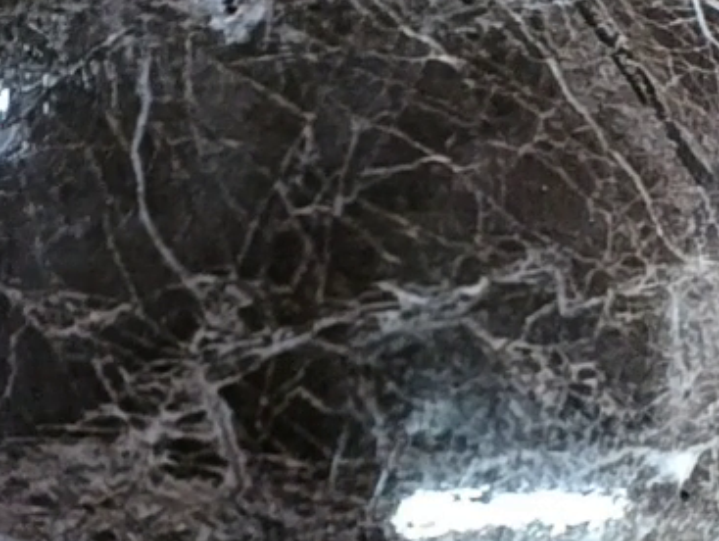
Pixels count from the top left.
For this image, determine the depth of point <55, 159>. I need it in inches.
~2.8 in
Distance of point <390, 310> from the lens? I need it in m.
~0.082 m
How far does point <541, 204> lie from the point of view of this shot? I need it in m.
~0.085 m
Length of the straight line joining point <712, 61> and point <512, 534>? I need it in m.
~0.076 m
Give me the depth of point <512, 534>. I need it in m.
~0.092 m
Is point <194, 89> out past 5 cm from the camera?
Yes
